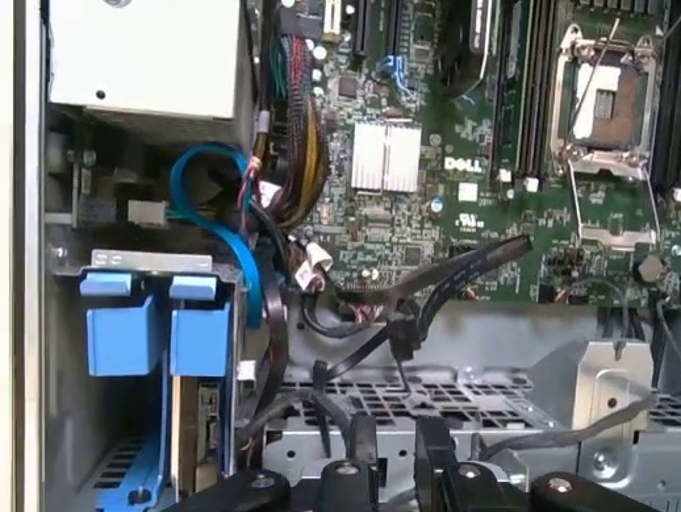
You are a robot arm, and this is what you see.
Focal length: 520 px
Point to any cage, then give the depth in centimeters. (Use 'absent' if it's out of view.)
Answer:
(460, 400), 33.4 cm
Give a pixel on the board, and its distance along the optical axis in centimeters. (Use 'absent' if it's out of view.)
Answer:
(448, 217), 35.3 cm
